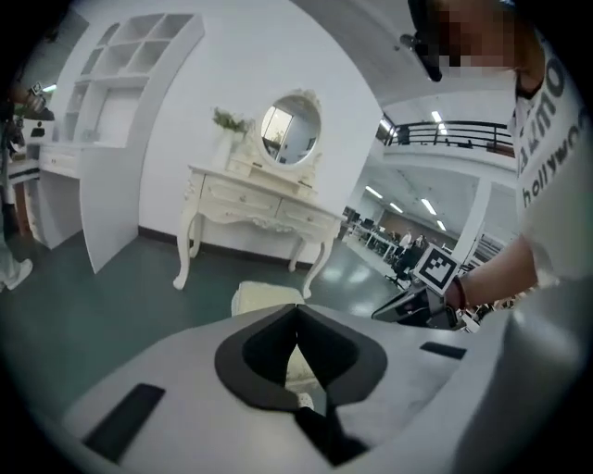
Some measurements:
Operator: Compute the depth difference, pixel (391, 227) minus the stool located at (261, 299).
Robot: 602.9 centimeters
Operator: Can you tell how far the dressing table located at (256, 208) is from the camera?
Robot: 71.5 centimeters
Operator: From where the camera stands, is pixel (311, 286) or pixel (223, 268) closer?
Robot: Pixel (223, 268)
